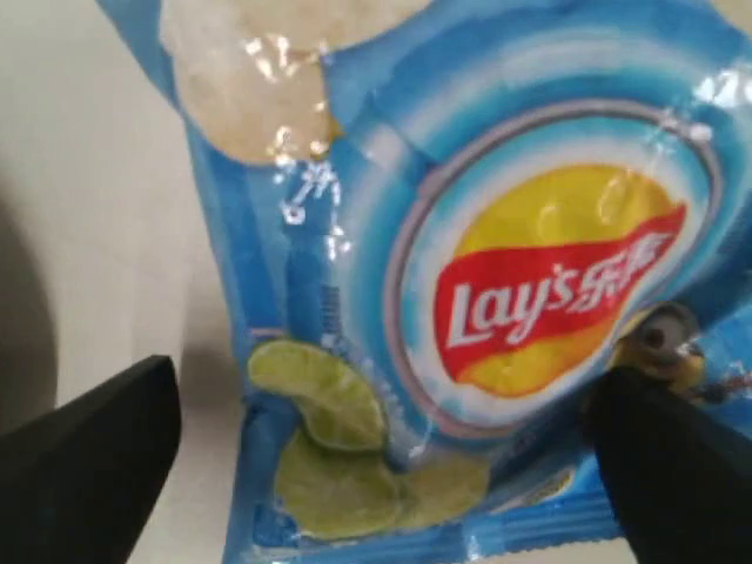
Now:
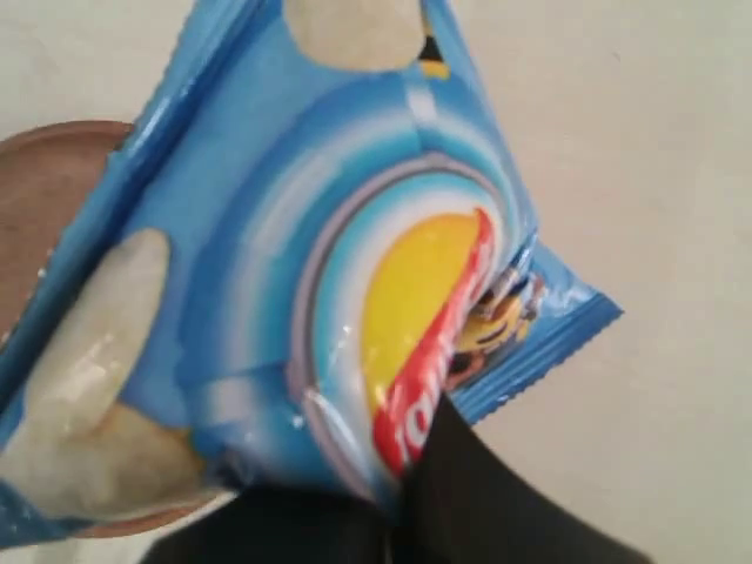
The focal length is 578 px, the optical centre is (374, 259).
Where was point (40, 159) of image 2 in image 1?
out of view
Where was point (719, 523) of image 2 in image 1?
out of view
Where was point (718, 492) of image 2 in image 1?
out of view
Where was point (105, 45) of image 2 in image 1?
out of view
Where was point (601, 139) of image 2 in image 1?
out of view
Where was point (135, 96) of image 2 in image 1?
out of view
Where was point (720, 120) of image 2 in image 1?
out of view
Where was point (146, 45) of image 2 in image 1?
out of view
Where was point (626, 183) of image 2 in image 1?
out of view
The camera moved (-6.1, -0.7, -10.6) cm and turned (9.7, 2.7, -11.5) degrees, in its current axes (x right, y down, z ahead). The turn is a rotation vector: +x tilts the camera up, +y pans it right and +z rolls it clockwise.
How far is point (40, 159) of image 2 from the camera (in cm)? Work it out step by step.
In image 1: out of view, so can't triangulate
Depth ≈ 22.0 cm
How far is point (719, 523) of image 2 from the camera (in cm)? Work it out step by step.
In image 1: out of view, so can't triangulate
Depth ≈ 23.4 cm
